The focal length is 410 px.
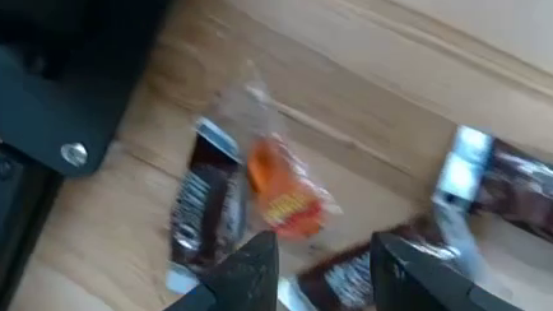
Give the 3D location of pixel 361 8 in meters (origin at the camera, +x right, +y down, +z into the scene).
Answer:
(0.035, -0.060, 0.172)

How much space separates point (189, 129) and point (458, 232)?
12.0 centimetres

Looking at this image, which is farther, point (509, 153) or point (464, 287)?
point (509, 153)

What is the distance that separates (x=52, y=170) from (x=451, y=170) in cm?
16.9

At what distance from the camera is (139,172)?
19.0 cm

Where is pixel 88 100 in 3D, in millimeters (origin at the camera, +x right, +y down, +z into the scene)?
(-74, -22, 166)

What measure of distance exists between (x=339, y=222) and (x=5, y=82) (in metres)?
0.145

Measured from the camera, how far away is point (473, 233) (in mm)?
162

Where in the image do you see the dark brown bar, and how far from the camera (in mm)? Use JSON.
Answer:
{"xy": [351, 282], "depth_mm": 160}

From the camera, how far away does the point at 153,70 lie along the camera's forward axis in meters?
0.187

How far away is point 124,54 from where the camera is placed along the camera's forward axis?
165mm

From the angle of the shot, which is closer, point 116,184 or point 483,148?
point 483,148

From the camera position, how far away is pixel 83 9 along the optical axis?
0.147 metres

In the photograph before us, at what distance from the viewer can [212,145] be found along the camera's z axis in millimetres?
173

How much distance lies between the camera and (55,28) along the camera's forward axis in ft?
0.458

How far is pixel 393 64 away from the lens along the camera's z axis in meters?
0.169

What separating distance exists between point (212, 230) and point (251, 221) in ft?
0.056
